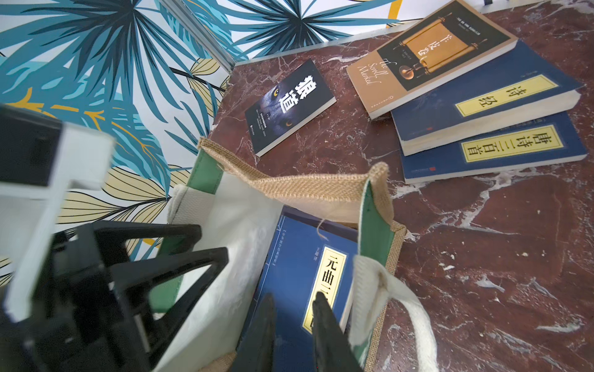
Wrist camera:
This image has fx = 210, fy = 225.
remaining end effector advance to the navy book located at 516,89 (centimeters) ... 23
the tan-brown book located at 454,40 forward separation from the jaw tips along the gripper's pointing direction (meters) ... 0.34
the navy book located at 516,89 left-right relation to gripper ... right
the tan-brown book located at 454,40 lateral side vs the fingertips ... right
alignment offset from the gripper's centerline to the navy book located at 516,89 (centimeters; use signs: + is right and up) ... [29, 7]
